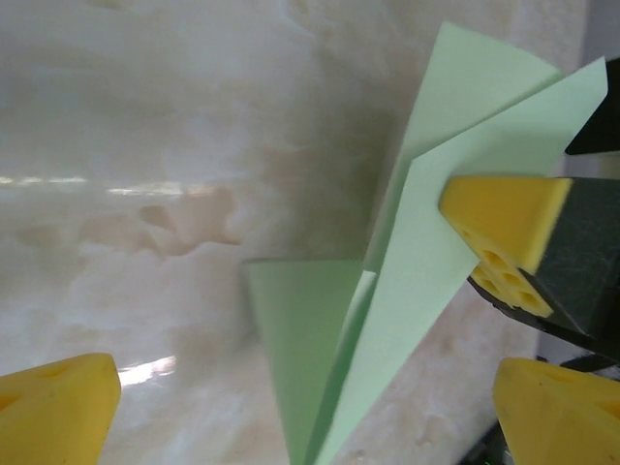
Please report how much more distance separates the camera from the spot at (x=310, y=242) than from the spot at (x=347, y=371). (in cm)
6.6 cm.

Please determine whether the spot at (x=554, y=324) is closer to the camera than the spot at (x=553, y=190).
No.

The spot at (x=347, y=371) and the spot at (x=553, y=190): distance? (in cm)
8.8 cm.

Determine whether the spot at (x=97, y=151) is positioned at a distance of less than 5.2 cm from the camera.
No.

